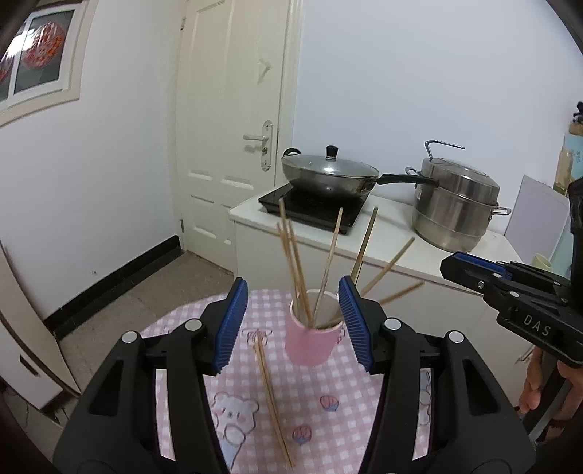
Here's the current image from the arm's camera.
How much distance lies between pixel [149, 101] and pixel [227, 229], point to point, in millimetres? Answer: 1053
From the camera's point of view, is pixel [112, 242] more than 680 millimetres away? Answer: Yes
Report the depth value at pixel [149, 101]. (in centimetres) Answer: 111.6
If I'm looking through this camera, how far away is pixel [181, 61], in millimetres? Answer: 1066
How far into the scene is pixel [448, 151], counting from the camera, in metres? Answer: 0.704
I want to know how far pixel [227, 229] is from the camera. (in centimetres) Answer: 141.8
